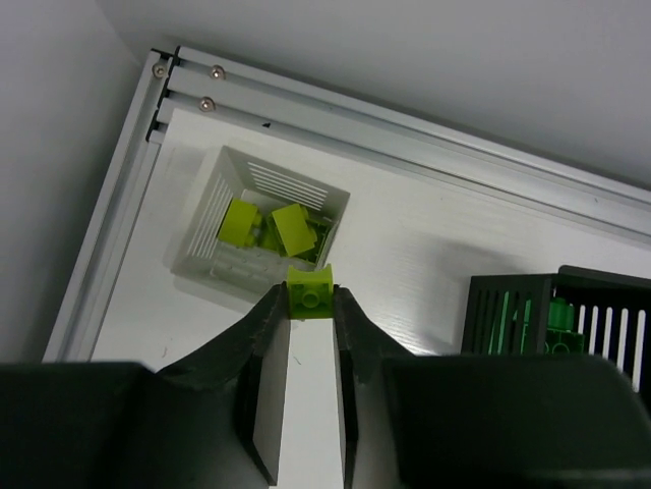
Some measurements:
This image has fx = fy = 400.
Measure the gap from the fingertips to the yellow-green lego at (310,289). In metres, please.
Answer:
0.003 m
